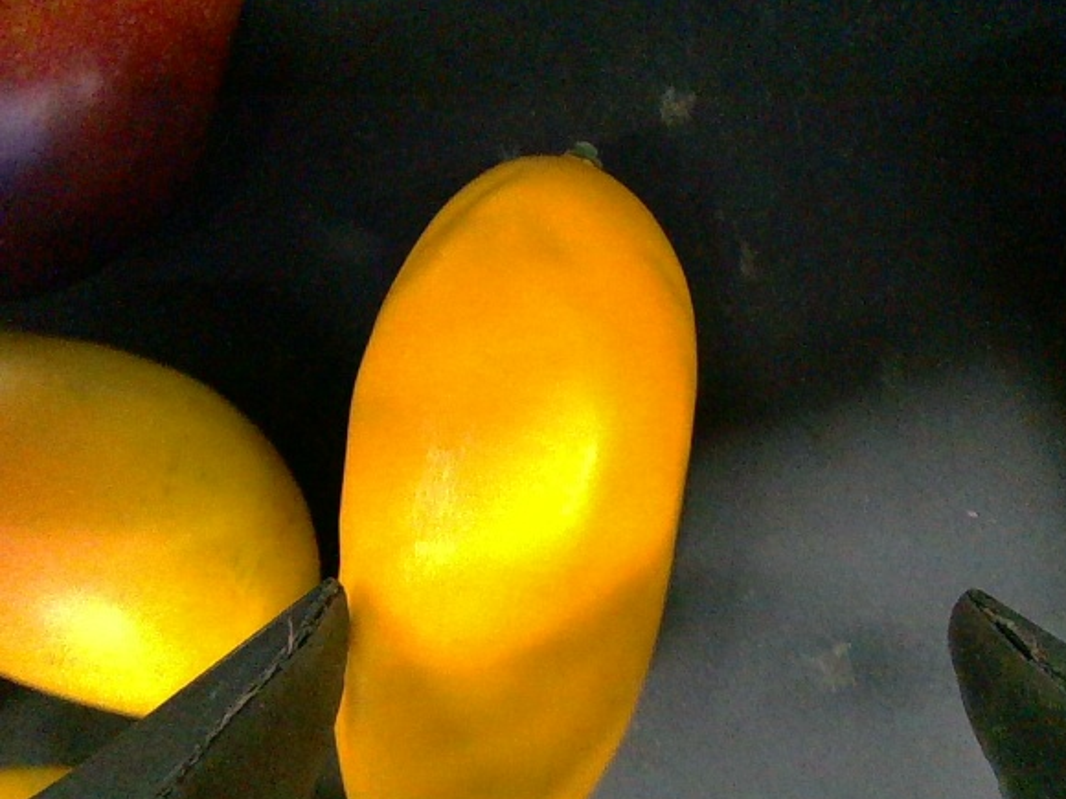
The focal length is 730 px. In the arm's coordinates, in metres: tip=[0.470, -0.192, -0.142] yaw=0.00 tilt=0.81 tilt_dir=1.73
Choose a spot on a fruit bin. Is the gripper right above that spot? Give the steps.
Fruit bin: at (872, 180)
Going straight down, the gripper lands at: (646, 612)
Error right in the image ≈ 0.042 m
Error up in the image ≈ 0.085 m
Image right, in the arm's axes = (cos(yaw), sin(yaw)) = (cos(0.00), sin(0.00)) = (1.000, 0.000)
Image up, in the arm's axes = (-sin(yaw), cos(yaw)) = (0.000, 1.000)
Move = error right · image right + error up · image up = 0.042 · (1.000, 0.000) + 0.085 · (0.000, 1.000) = (0.042, 0.085) m
New position = tip + move = (0.470, -0.192) + (0.042, 0.085) = (0.512, -0.107) m
Distance to move = √(0.042² + 0.085²) = 0.095 m
Lined up (within 0.02 m)? 0.095 ≥ 0.02, so no
